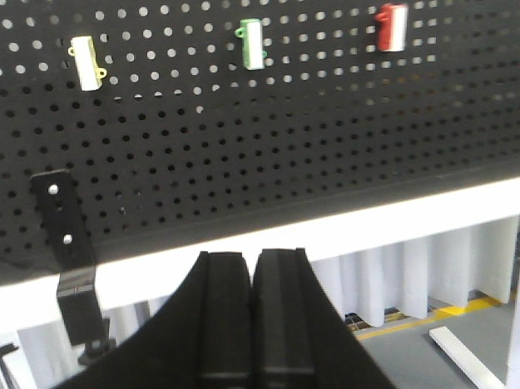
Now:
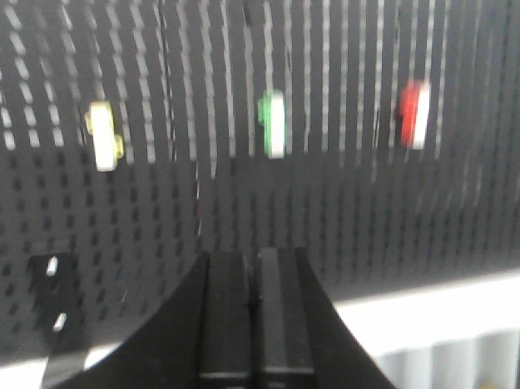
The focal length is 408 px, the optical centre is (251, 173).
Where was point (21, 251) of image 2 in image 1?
[23, 174]
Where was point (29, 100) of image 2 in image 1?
[10, 30]
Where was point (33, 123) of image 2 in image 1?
[17, 52]
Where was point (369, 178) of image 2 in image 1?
[350, 86]
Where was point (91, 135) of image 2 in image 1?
[72, 59]
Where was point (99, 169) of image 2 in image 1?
[84, 89]
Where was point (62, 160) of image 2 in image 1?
[50, 87]
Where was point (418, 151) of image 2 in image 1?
[397, 56]
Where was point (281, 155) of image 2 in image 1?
[261, 66]
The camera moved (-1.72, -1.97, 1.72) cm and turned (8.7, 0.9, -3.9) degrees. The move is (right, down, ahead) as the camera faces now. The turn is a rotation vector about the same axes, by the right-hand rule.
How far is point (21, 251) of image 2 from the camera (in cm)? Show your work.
Same point in image 1: (23, 174)
Lens distortion: small
With the camera's turn undone = (23, 174) rotated by (-8.7, -0.9, 3.9) degrees = (11, 221)
Shift in y = 221 - 251 = -30 px
Pixels from centre = 221 - 173 = 48 px
Depth = (focal length × move down - pixels from centre × move ahead) / shift = (408 × (-1.97) - 48 × 1.72) / (-30) = (-803.76 - 82.56) / (-30) = -886.32 / (-30) = 29.5 cm
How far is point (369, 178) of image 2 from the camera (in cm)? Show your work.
Same point in image 1: (350, 86)
Lens distortion: small
With the camera's turn undone = (350, 86) rotated by (-8.7, -0.9, 3.9) degrees = (345, 156)
Shift in x = 345 - 369 = -24 px
Pixels from centre = 345 - 251 = 94 px
Depth = (focal length × move right - pixels from centre × move ahead) / shift = (408 × (-1.72) - 94 × 1.72) / (-24) = (-701.76 - 161.68) / (-24) = -863.44 / (-24) = 36.0 cm
